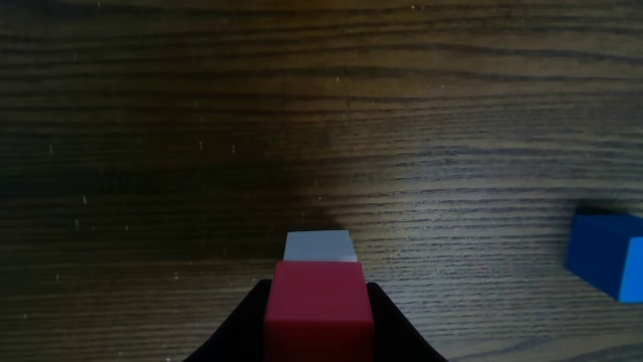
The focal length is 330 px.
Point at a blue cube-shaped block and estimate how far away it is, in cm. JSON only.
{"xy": [606, 244], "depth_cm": 12.5}
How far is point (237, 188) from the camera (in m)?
0.13
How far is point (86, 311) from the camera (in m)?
0.14
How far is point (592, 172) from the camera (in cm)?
13.7
